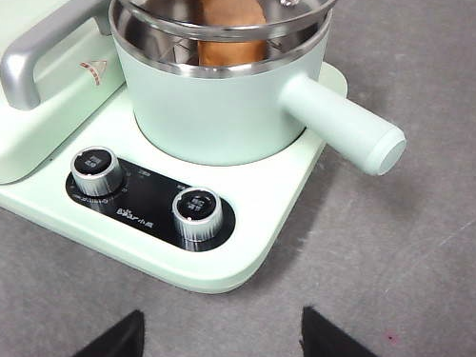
What does the arm have to do, in the gripper's frame, to bring its fingertips to the steamer located at (213, 108), in meters? Format: JSON Positive means right and down and forward. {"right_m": -0.01, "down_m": -0.04, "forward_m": 0.19}
